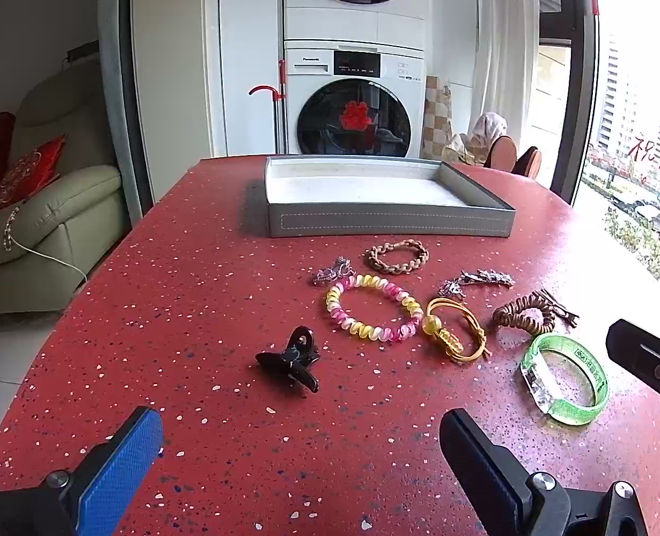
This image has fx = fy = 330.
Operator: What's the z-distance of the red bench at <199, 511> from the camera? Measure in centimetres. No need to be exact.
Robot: 11 cm
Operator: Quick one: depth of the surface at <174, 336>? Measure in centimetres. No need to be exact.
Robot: 21 cm
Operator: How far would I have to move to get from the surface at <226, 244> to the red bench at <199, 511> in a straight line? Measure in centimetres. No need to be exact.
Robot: 25 cm
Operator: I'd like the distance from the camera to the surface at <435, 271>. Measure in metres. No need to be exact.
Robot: 0.29 m
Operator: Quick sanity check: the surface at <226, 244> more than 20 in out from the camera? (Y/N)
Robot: N
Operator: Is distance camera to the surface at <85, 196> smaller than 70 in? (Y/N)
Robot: Y
